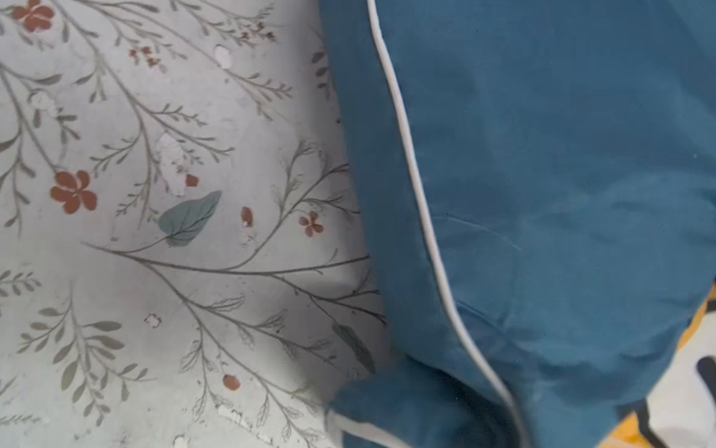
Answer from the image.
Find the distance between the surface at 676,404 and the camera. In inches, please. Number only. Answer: 8.7
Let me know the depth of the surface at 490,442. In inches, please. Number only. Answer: 5.7
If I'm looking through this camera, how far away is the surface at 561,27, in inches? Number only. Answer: 8.1
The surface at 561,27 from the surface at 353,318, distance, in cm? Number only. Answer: 15.3
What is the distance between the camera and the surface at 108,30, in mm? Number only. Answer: 171
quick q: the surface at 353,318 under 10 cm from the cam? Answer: no
